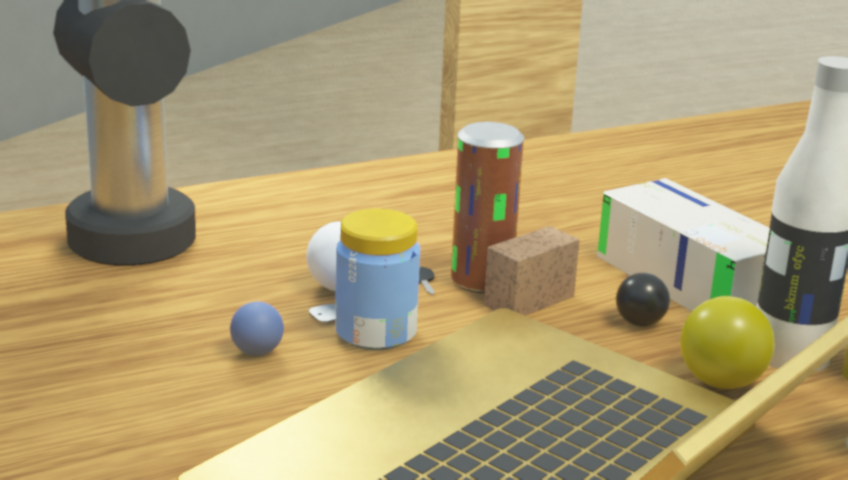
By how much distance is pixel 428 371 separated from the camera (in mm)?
928

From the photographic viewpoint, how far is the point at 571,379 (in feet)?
3.03

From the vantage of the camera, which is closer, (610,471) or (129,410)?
(610,471)

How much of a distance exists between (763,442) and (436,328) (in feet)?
0.88

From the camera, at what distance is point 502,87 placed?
7.192ft

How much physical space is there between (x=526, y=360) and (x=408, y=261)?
0.11 metres

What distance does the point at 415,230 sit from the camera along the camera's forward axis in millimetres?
956

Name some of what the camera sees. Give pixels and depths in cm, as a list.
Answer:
- ball [642, 299]: 100.6 cm

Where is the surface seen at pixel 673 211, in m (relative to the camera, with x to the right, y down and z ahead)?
(0.209, -0.024, 1.089)

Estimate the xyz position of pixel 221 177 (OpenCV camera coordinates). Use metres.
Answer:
(-0.544, -0.168, 3.484)

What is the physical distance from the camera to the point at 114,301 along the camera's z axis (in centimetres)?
103.5

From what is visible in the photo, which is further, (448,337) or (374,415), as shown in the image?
(448,337)

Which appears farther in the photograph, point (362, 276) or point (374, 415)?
point (362, 276)

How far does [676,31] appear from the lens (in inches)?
200.95

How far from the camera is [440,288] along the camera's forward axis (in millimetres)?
1080

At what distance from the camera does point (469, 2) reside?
82.68 inches

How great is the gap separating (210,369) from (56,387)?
108 mm

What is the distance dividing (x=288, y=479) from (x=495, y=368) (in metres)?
0.20
